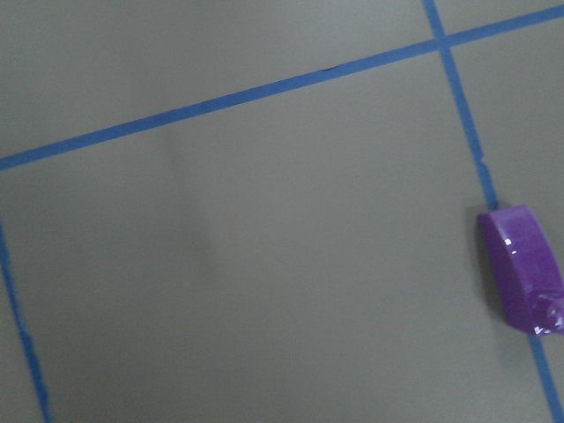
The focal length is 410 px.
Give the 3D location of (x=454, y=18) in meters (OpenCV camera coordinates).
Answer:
(0.149, -0.170, 0.356)

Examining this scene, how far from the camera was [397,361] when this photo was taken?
0.355m

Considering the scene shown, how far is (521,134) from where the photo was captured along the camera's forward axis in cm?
35.5

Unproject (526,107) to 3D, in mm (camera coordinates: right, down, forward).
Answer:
(212, -92, 355)

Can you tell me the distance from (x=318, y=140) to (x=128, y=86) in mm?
172

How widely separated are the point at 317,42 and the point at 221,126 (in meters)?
0.111

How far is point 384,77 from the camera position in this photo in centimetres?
35.5

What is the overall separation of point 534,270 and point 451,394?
12.6 cm

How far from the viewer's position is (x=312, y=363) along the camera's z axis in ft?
1.164

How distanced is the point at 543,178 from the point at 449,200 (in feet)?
0.274

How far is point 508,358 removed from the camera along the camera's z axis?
1.160ft

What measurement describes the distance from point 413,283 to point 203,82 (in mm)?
252

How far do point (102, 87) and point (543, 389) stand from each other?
1.521 ft

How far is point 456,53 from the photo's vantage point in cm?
35.5

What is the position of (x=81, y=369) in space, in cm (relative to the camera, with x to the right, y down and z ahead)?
(-17.4, 13.5, 35.5)

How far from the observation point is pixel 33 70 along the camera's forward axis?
35.6 centimetres

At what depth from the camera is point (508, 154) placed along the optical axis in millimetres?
354

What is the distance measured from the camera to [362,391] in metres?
0.355
